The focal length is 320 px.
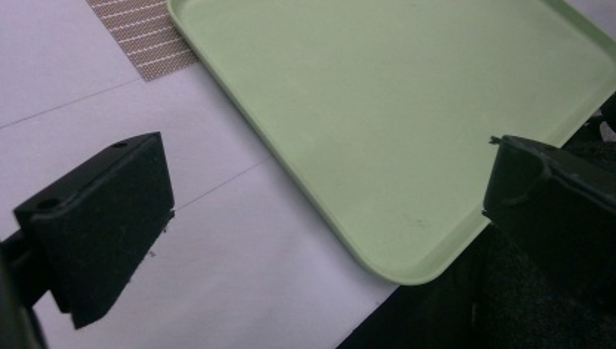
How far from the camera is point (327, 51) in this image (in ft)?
0.824

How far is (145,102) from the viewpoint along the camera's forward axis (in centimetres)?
19.9

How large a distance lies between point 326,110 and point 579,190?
0.578ft

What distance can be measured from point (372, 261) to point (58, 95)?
20.8cm

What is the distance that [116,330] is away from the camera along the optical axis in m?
0.143

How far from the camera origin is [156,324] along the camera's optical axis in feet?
0.485

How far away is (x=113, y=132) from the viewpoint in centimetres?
18.6

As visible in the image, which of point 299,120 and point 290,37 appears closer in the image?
point 299,120

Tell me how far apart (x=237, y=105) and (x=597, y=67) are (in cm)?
36.3

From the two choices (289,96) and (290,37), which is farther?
(290,37)

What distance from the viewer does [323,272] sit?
0.576ft

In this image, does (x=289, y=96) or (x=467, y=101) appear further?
(x=467, y=101)

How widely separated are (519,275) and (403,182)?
0.371 feet

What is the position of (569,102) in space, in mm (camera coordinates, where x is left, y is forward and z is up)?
(-236, 288, 65)

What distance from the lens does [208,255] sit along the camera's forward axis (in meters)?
0.167

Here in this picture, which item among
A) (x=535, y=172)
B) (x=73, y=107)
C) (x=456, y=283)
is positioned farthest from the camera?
(x=456, y=283)

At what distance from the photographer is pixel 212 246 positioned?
0.556 feet

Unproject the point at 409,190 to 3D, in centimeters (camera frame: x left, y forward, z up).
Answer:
(-6.6, 21.0, -1.0)

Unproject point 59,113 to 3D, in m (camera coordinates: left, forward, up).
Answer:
(0.143, 0.183, 0.036)

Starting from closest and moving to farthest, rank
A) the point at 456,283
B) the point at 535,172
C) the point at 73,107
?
the point at 535,172, the point at 73,107, the point at 456,283

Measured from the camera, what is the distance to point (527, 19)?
0.335 m

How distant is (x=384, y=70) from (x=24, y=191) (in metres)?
0.243

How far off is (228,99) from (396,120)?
11.9 centimetres
